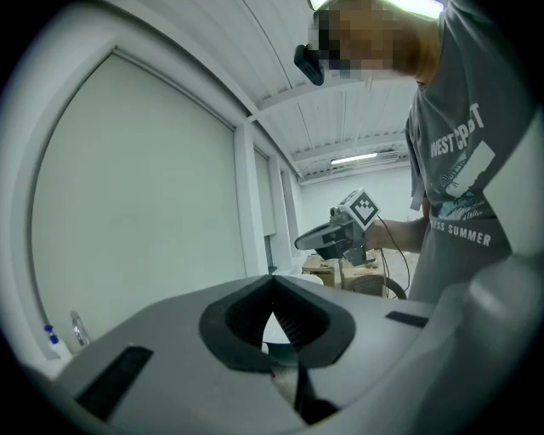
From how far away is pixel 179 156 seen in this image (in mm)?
767

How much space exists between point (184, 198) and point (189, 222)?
17.1 centimetres

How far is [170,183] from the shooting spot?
699mm

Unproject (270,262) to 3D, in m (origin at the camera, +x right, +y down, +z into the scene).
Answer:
(-0.025, 0.817, 2.161)

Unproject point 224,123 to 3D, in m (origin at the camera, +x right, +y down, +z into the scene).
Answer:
(-0.548, -1.077, 1.250)

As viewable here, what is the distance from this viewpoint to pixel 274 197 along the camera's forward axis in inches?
89.16

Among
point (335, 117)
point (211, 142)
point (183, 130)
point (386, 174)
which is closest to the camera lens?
point (183, 130)

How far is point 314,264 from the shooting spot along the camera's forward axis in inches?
72.21

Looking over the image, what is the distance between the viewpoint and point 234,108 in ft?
3.759

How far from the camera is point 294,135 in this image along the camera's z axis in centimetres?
219.1

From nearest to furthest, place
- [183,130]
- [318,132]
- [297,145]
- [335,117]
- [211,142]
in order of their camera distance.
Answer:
[183,130], [211,142], [335,117], [318,132], [297,145]

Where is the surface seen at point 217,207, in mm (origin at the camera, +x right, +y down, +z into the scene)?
(-484, -75, 1079)

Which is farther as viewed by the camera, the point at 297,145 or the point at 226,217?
the point at 297,145

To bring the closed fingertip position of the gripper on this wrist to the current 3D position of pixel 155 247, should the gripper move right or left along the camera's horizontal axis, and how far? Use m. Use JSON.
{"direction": "left", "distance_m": 0.667}

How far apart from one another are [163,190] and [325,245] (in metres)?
0.907

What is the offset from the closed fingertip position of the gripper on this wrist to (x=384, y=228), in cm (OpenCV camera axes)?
(24.3, -2.7, 12.3)

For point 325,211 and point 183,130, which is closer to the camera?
point 183,130

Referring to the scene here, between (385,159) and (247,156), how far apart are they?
4.217 metres

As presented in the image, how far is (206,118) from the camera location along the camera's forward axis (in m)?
1.007

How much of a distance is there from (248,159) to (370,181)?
4204 millimetres

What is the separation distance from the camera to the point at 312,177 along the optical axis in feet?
13.778

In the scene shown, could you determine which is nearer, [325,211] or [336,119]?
[336,119]

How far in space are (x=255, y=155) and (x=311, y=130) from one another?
3.919 feet

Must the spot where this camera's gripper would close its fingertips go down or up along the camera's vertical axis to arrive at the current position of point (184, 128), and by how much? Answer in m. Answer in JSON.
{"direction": "up", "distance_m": 0.758}

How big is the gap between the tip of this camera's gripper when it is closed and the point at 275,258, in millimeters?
2209

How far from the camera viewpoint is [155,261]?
553 millimetres

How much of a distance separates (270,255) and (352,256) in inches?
81.21
